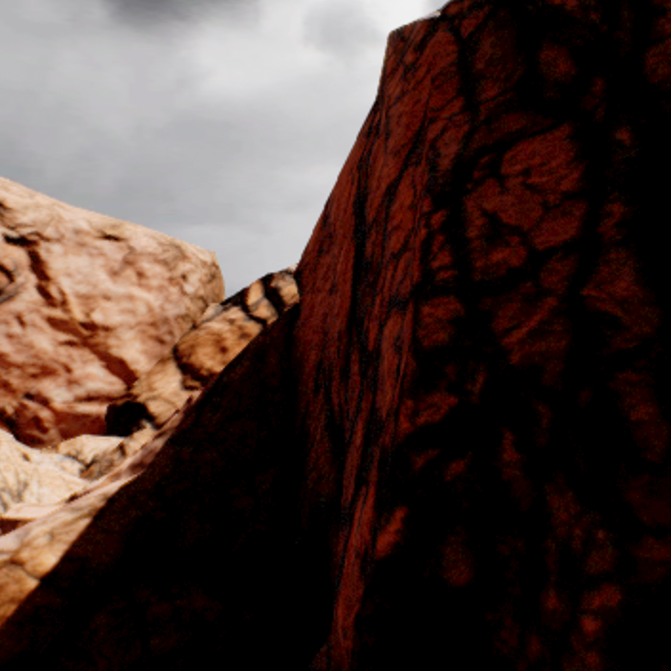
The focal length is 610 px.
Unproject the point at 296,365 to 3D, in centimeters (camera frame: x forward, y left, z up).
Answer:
(1273, 80, -55)

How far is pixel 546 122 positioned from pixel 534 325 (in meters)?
2.54

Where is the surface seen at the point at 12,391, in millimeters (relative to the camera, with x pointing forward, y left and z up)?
(36100, 18746, -3085)

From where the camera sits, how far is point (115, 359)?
128 ft

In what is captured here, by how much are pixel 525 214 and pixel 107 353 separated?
121ft

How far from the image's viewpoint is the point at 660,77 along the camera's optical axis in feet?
18.8

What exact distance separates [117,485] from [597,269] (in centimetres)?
1003

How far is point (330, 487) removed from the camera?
9.58 meters

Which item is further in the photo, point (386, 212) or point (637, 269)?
point (386, 212)

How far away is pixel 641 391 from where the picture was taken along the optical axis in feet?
14.9

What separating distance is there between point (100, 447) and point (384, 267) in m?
28.6

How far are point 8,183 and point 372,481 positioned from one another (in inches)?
1796

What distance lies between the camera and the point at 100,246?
40579 mm

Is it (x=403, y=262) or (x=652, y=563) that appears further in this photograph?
(x=403, y=262)

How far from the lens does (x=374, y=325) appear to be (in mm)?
7803

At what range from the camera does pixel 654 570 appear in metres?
4.13

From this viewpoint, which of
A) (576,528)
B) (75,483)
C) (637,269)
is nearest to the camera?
(576,528)

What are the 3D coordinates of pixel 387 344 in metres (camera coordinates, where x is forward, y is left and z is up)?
(6.98, -0.60, -0.07)

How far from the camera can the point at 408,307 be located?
253 inches

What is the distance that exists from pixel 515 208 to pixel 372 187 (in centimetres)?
388

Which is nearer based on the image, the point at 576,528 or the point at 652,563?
the point at 652,563

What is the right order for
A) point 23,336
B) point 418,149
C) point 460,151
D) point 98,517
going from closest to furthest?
point 460,151 < point 418,149 < point 98,517 < point 23,336

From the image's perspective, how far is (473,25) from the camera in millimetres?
8056
